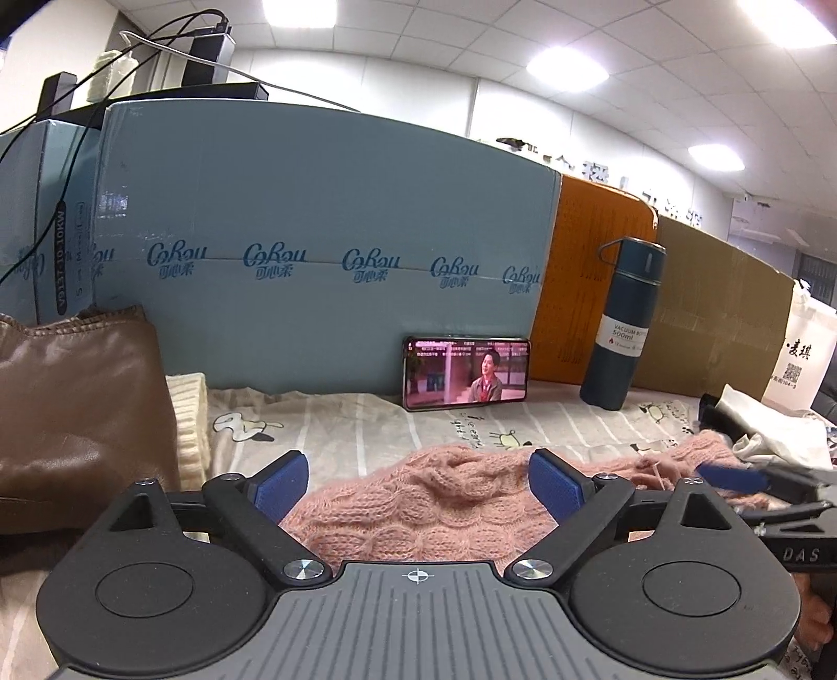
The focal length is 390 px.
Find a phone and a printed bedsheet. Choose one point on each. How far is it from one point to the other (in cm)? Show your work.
Phone: at (465, 377), depth ≈ 40.8 cm
Printed bedsheet: at (365, 418), depth ≈ 34.1 cm
Difference in the image plane ≈ 10.1 cm
Depth difference = 40.8 - 34.1 = 6.7 cm
Distance = √(difference in the image plane² + depth difference²) = √(10.1² + 6.7²) = 12.1 cm
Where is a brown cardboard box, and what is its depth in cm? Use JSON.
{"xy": [721, 313], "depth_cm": 51.9}
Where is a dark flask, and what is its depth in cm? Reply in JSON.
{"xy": [625, 325], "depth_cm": 43.2}
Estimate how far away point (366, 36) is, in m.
2.615
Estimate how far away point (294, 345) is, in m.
0.339
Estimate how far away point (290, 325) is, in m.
0.330
